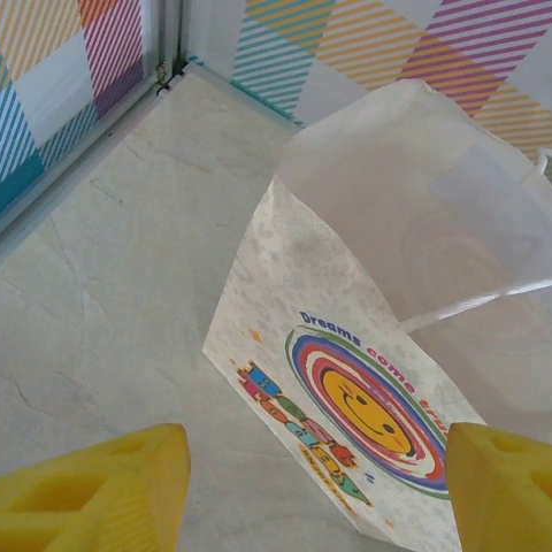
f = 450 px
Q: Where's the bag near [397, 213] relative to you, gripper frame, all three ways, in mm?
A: right by 40 millimeters, then up by 5 millimeters, then forward by 140 millimeters
